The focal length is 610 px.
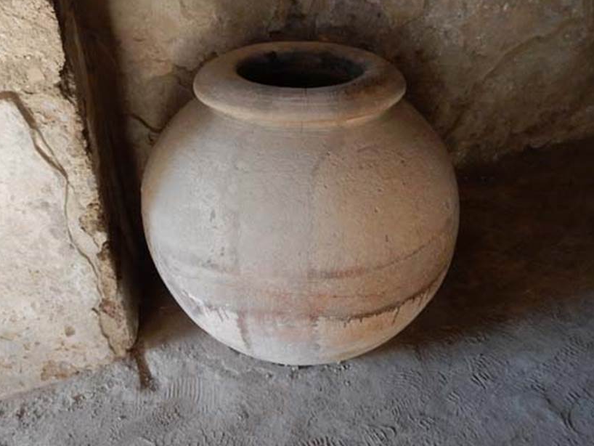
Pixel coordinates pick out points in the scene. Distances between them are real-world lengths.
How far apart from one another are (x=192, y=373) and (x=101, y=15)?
0.89 m

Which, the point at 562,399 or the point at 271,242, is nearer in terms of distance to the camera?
the point at 271,242

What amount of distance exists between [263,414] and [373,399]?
0.26m

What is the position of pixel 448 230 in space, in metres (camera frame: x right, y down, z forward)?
(0.32, 0.02, 1.29)

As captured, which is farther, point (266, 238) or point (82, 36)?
point (82, 36)

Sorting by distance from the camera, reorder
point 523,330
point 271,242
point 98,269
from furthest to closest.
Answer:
1. point 523,330
2. point 98,269
3. point 271,242

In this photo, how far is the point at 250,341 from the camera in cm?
130

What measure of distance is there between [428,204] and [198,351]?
0.70m

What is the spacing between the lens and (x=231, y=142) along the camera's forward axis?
1190mm

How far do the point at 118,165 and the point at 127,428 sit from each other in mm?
685

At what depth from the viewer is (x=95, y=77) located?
1.48 m

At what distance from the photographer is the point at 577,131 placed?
2.27 m

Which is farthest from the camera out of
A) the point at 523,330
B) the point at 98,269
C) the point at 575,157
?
the point at 575,157

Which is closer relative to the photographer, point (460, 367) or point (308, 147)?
point (308, 147)

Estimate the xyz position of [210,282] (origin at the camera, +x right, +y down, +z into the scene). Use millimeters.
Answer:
(-172, 118, 1205)

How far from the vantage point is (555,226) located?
194 cm

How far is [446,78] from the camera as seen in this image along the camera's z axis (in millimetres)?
1855

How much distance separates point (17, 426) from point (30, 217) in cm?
50

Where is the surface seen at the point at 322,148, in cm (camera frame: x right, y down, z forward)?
(5, -14, 116)

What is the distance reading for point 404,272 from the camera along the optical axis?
4.00 feet

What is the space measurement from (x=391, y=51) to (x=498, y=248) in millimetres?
669

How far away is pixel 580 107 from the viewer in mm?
2207

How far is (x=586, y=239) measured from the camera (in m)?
1.88
